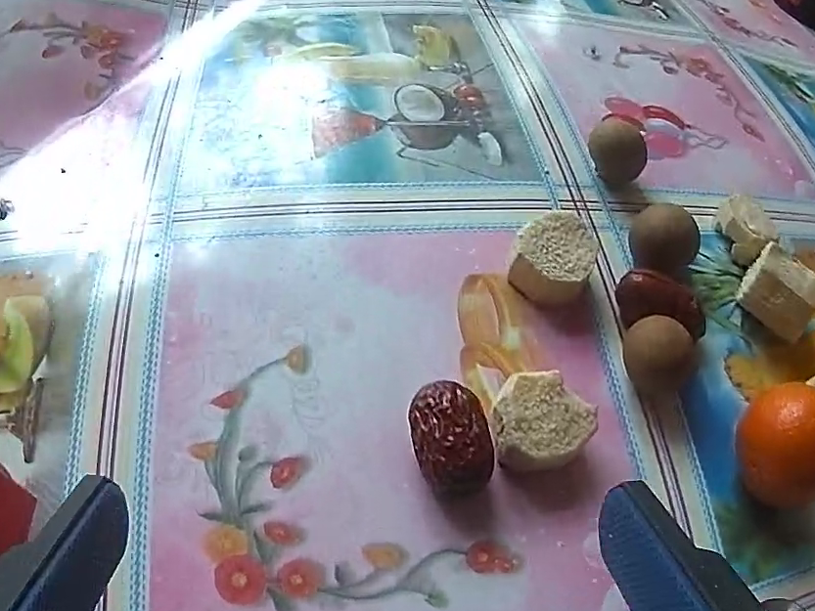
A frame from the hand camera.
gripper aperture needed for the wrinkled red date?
about 19 millimeters

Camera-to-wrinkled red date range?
about 136 millimeters

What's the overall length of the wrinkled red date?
about 29 millimeters

